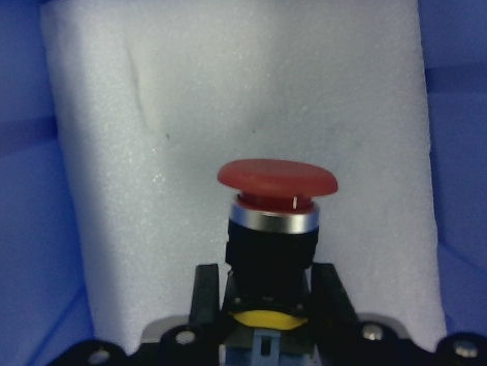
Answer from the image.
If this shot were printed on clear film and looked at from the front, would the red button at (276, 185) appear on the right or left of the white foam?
right
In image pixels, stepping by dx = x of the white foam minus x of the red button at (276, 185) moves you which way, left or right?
left
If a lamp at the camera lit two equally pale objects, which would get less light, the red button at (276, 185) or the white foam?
the white foam
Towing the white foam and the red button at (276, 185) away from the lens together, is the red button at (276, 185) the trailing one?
yes
